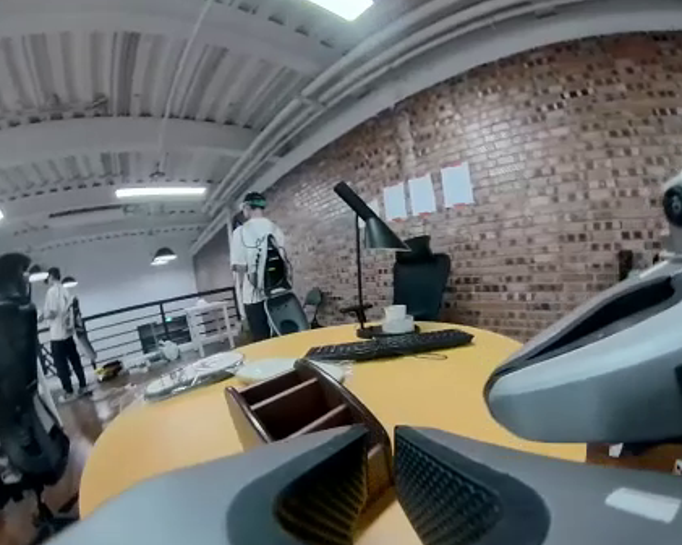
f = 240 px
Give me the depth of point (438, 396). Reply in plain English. Point (438, 396) sits 0.36 m from the camera.
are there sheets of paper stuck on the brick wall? yes, there are white sheets of paper on the brick wall.
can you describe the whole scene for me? it's an indoor space with a brick wall, a white ceiling with exposed pipes, and a yellow table in the foreground. on the table there's a black desk lamp, a keyboard, a white cup and a dark brown wooden organiser. a couple of people in white tops are standing further back near a black railing.
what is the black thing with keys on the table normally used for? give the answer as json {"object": "keyboard", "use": "typing text and commands into a computer"}
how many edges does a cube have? twelve edges
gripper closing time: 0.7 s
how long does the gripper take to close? the gripper takes 0.7 s to close.
